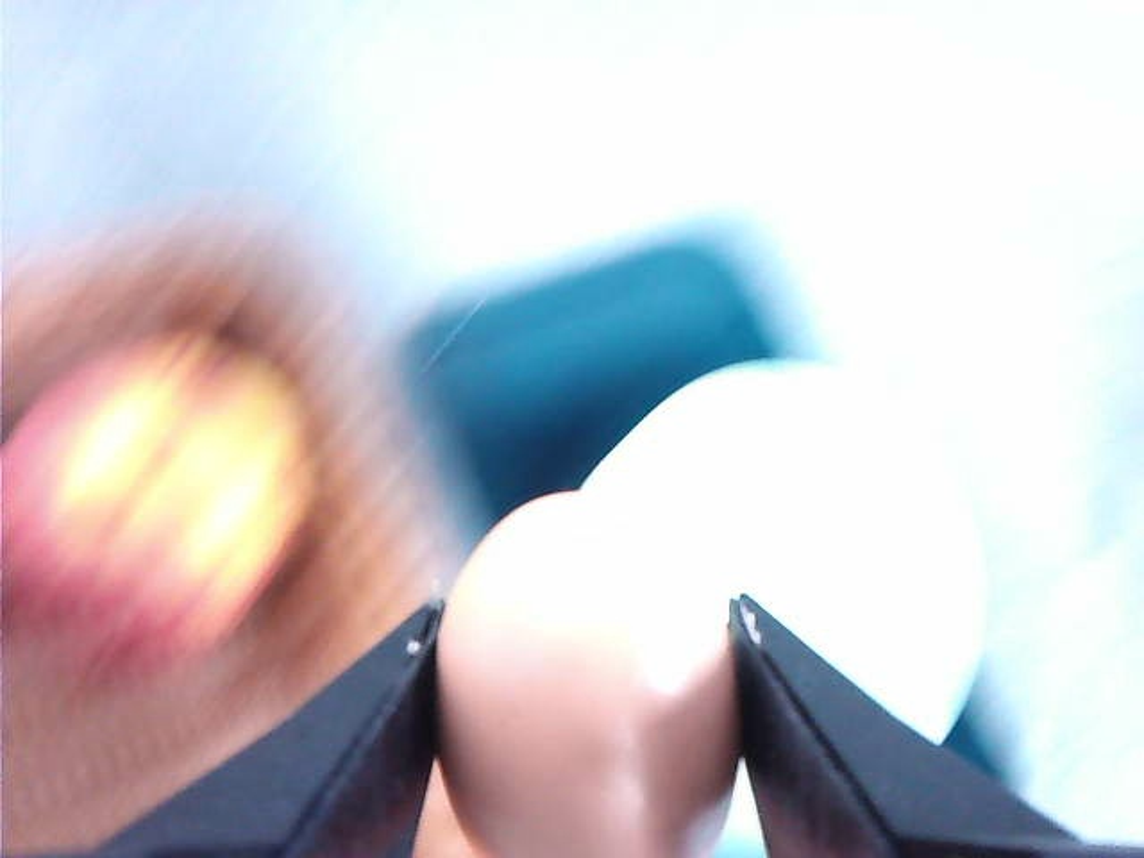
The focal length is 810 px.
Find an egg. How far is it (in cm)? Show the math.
Position in the image: (585, 669)
Edges: (438, 675), (733, 675)
Size in pixels = 733 - 438 = 295 px
Physical size ≈ 4.0 cm
Distance from the camera = focal length * physical size / size in pixels = 810 * 4.0 / 295 = 11.0 cm
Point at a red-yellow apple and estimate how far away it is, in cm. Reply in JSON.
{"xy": [161, 472], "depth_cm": 23.1}
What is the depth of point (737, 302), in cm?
38.7
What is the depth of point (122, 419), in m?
0.233
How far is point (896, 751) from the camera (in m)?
0.083
